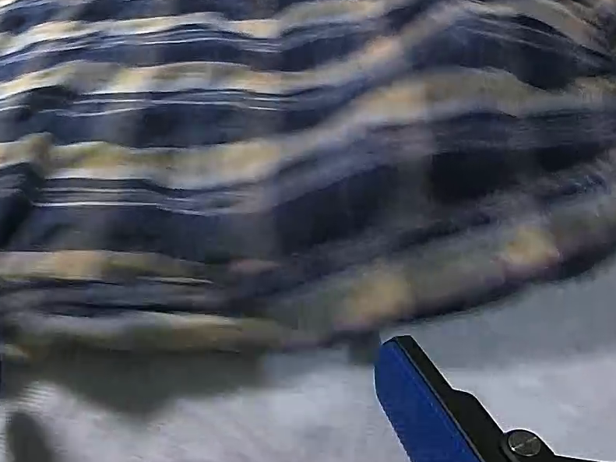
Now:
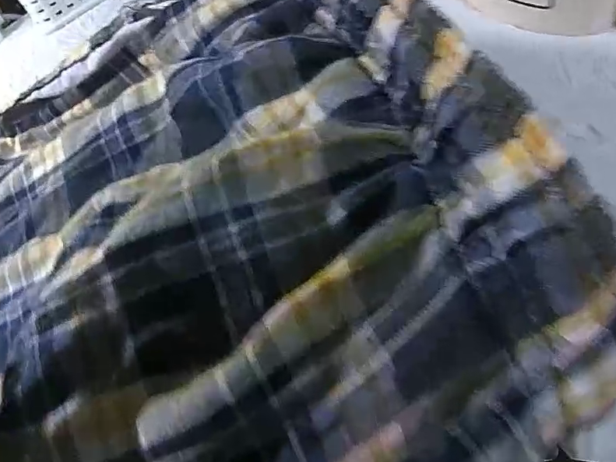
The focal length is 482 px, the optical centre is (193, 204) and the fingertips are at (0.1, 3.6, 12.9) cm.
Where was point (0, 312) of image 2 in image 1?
[305, 35]
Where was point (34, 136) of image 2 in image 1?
out of view
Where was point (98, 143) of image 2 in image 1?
out of view
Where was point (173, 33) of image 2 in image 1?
out of view
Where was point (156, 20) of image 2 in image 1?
out of view
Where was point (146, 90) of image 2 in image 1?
out of view
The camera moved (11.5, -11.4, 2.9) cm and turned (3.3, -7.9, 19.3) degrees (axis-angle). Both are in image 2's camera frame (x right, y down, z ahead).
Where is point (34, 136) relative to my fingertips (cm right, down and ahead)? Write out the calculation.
In image 1: out of view, so can't triangulate
Depth by eye ≈ 20.1 cm
Right of the camera ≈ -7.0 cm
Down from the camera ≈ -3.0 cm
From the fingertips = (right, down, depth) - fingertips = (-7.0, -3.0, 20.1) - (0.1, 3.6, 12.9) = (-7.1, -6.6, 7.2) cm
Is that point where the fingertips would close? no
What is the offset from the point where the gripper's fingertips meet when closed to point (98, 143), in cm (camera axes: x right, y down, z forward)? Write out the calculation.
In image 1: out of view, so can't triangulate
Depth by eye ≈ 15.5 cm
Right of the camera = (x - centre x) × depth / focal length = (98 - 193) × 15.5 / 482 = -3.1 cm
Down from the camera = (y - centre y) × depth / focal length = (143 - 204) × 15.5 / 482 = -2.0 cm
From the fingertips = (right, down, depth) - fingertips = (-3.1, -2.0, 15.5) - (0.1, 3.6, 12.9) = (-3.2, -5.6, 2.6) cm
Is that point where the fingertips would close? no
